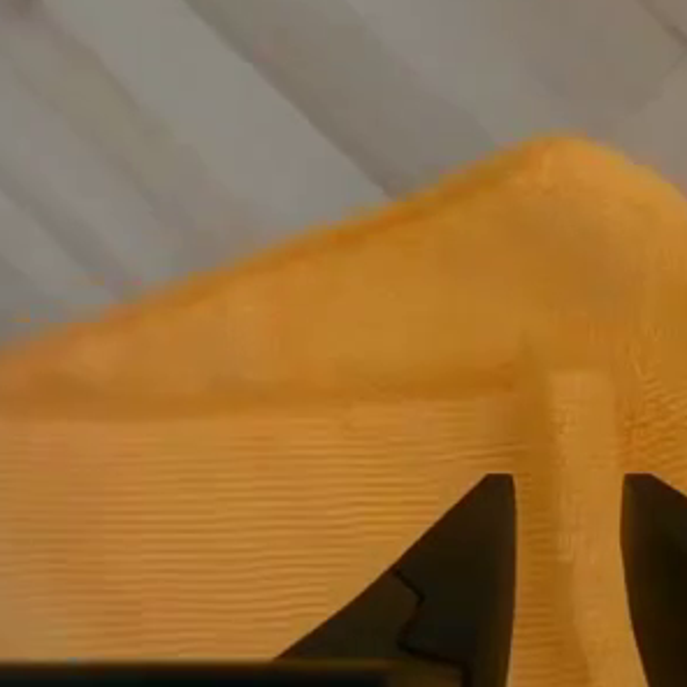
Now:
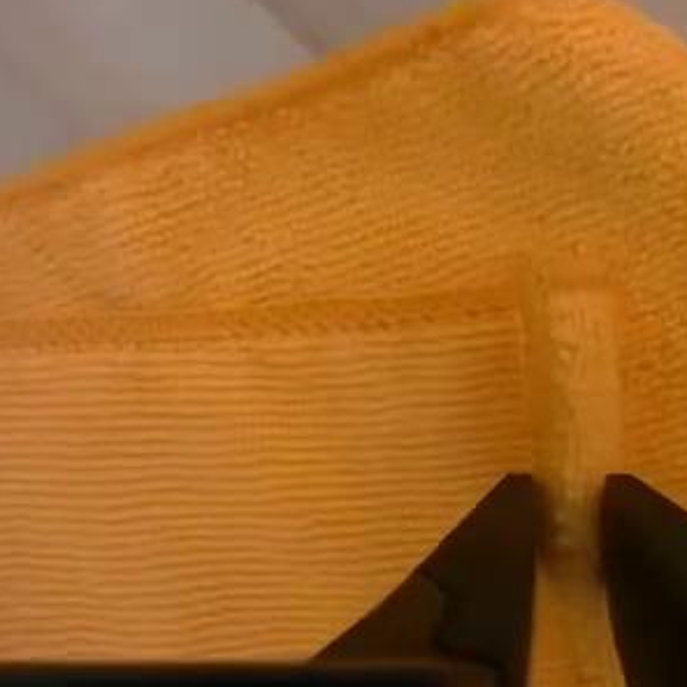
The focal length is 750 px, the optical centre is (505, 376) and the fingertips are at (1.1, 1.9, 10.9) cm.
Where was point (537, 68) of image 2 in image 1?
[554, 203]
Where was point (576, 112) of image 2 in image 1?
[585, 235]
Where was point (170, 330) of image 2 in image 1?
[275, 403]
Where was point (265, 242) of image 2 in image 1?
[359, 327]
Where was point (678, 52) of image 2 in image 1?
[661, 188]
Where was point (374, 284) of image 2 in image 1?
[438, 365]
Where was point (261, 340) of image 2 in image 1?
[345, 409]
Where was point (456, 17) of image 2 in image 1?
[494, 167]
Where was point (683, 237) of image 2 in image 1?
[670, 326]
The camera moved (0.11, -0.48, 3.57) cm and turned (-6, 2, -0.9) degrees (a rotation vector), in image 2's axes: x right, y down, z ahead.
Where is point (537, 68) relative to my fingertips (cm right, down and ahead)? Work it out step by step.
Match in image 1: (554, 203)
Lens distortion: small
With the camera's turn undone = (554, 203) rotated by (6, -2, 0.9) degrees = (532, 119)
Parallax in y = 119 - 68 = 51 px
Pixels from centre = 119 - 376 = -257 px
Depth = (focal length × move down - pixels from centre × move ahead) / parallax = (750 × (-0.48) - (-257) × 3.57) / 51 = (-360 - (-917.49)) / 51 = 557.49 / 51 = 10.9 cm
Right of the camera = (x - centre x) × depth / focal length = (537 - 505) × 10.9 / 750 = 0.5 cm
Down from the camera = (y - centre y) × depth / focal length = (68 - 376) × 10.9 / 750 = -4.5 cm
Offset = (right, down, depth) - fingertips = (0.5, -4.5, 10.9) - (1.1, 1.9, 10.9) = (-0.6, -6.4, 0.0) cm
Would closing now pinch that exact spot? no
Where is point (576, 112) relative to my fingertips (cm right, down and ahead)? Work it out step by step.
Match in image 1: (585, 235)
Lens distortion: small
With the camera's turn undone = (585, 235) rotated by (6, -2, 0.9) degrees = (563, 153)
Parallax in y = 153 - 112 = 41 px
Pixels from centre = 153 - 376 = -223 px
Depth = (focal length × move down - pixels from centre × move ahead) / parallax = (750 × (-0.48) - (-223) × 3.57) / 41 = (-360 - (-796.11)) / 41 = 436.11 / 41 = 10.6 cm
Right of the camera = (x - centre x) × depth / focal length = (576 - 505) × 10.6 / 750 = 1.0 cm
Down from the camera = (y - centre y) × depth / focal length = (112 - 376) × 10.6 / 750 = -3.7 cm
Offset = (right, down, depth) - fingertips = (1.0, -3.7, 10.6) - (1.1, 1.9, 10.9) = (-0.1, -5.6, -0.3) cm
Would closing now pinch that exact spot? no
